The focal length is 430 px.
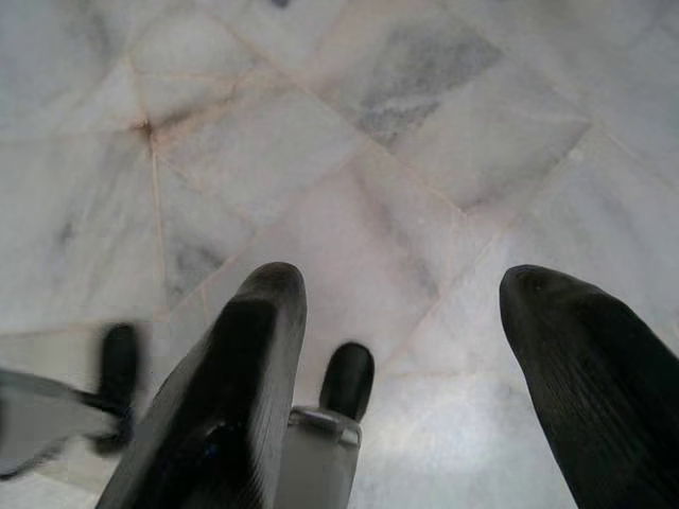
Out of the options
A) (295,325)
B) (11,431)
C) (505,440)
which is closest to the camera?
(295,325)

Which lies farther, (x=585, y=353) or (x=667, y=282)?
(x=667, y=282)

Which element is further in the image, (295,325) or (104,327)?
(104,327)

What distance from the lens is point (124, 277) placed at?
69.2 cm

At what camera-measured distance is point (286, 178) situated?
693mm

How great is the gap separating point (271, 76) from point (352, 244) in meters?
0.32

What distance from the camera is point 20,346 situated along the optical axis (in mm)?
693

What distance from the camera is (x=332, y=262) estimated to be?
2.205ft

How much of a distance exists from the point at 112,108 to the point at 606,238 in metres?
0.83

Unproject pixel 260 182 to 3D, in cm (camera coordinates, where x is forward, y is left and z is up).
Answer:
(69.5, 12.9, 11.4)

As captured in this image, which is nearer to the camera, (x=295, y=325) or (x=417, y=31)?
(x=295, y=325)

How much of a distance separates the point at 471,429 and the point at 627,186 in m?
0.45

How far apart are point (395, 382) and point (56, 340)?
0.55m

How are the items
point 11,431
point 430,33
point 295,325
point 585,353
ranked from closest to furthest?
point 585,353 < point 295,325 < point 11,431 < point 430,33

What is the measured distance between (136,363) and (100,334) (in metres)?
0.08

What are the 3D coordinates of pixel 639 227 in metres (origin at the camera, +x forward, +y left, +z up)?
(0.652, -0.458, 0.040)

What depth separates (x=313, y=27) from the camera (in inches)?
28.38

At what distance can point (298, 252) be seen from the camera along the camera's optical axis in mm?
678

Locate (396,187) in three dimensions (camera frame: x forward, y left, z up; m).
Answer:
(0.680, -0.089, 0.104)

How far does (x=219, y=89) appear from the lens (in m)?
0.72

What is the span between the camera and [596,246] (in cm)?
65.2

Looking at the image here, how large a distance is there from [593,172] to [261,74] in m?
0.56

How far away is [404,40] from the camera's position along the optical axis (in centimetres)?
70.8
